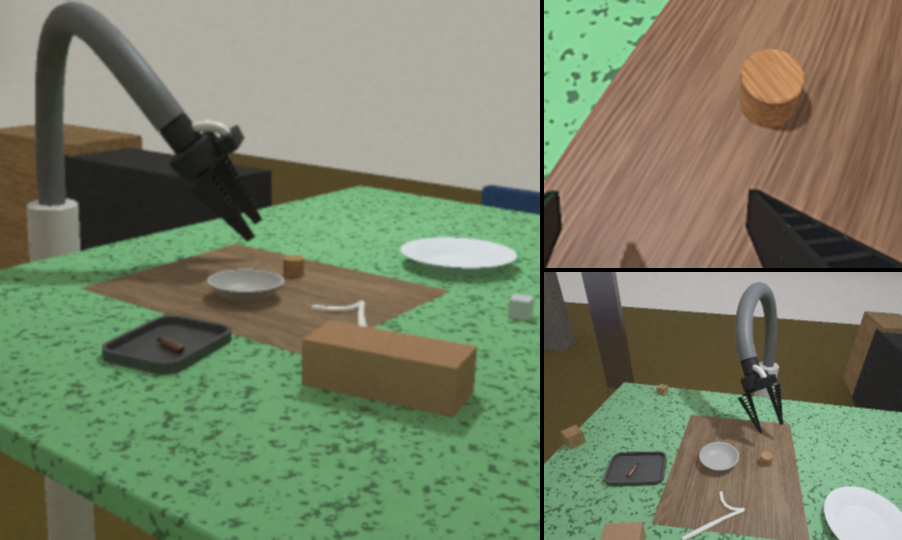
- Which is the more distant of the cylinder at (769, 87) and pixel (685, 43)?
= pixel (685, 43)
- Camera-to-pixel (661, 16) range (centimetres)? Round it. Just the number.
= 22
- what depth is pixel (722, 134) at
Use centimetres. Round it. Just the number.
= 19
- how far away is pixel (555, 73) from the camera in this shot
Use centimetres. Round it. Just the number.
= 20
